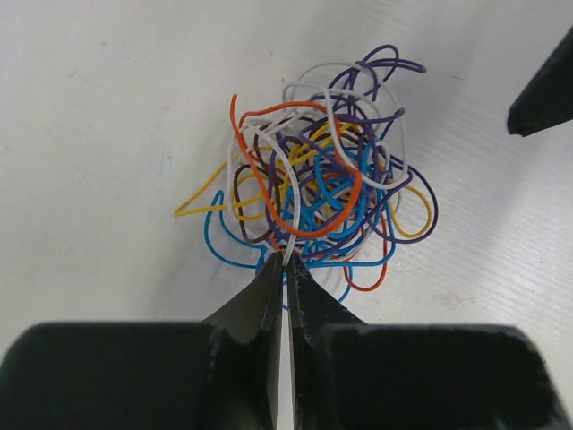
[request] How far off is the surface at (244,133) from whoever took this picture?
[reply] 7.5 inches.
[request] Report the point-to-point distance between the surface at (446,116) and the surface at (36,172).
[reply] 9.2 inches.
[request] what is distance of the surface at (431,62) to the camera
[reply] 7.8 inches.
